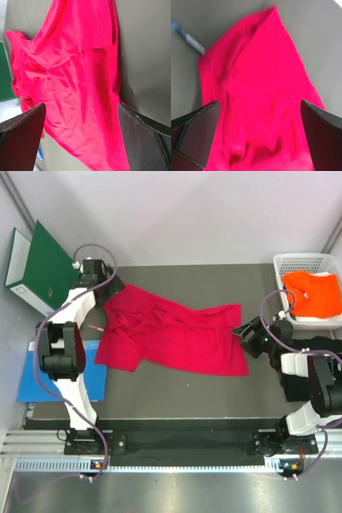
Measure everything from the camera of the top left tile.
| the spot at (21, 119) or the spot at (143, 100) farther away | the spot at (143, 100) |
| camera distance difference the spot at (91, 48) vs the spot at (161, 127) | 8.8cm |
| the red cloth near (70, 64) depth (from camera) | 22.7cm |
